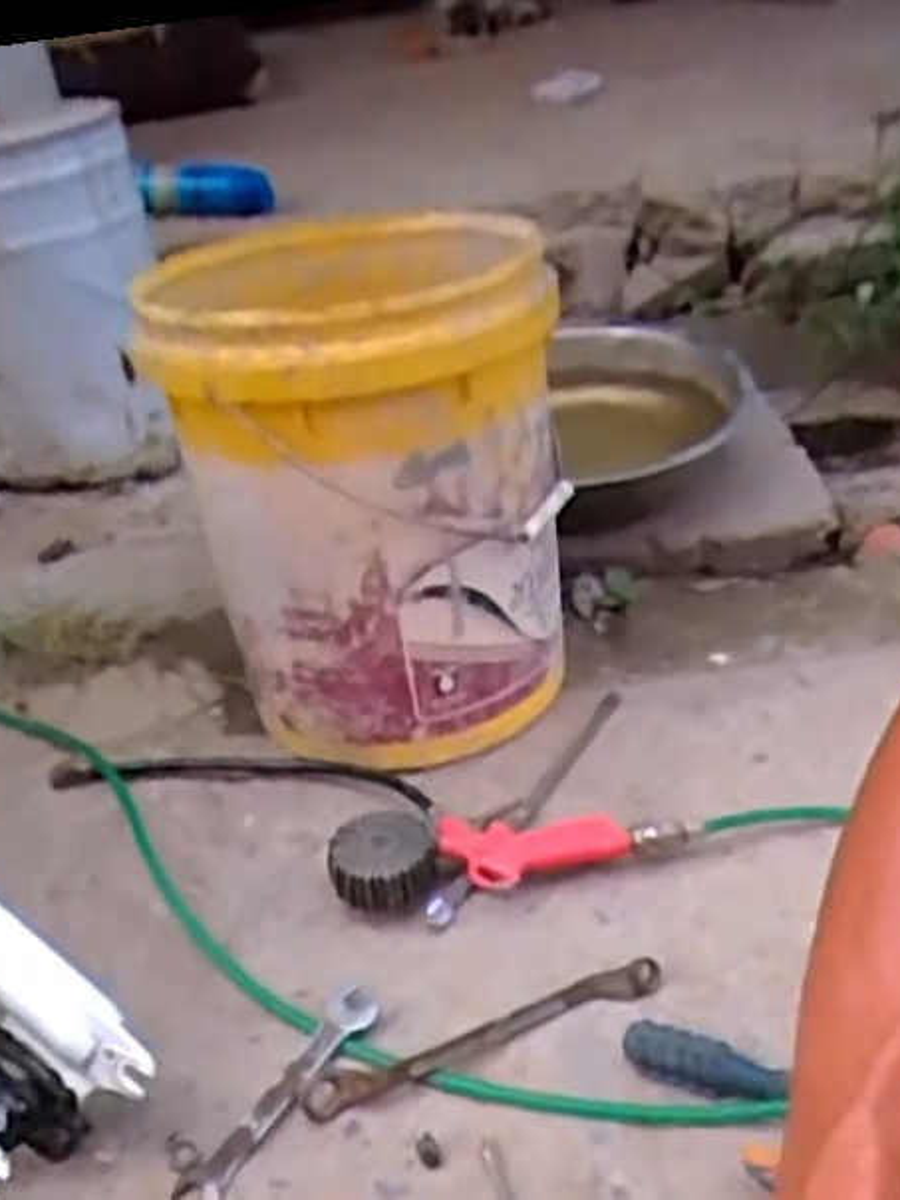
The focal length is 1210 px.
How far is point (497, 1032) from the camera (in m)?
0.731
